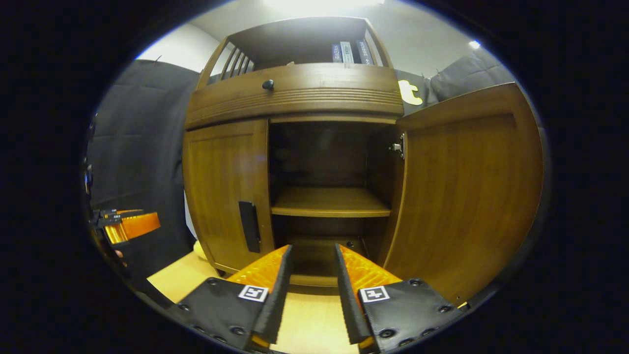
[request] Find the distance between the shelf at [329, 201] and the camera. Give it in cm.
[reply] 38.8
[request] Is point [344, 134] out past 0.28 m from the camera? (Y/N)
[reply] Y
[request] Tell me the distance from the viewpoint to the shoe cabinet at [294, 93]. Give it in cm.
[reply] 27.2
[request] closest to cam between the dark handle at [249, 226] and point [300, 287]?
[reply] dark handle at [249, 226]
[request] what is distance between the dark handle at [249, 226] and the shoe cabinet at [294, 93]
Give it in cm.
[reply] 32.3
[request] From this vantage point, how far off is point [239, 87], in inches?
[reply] 10.9
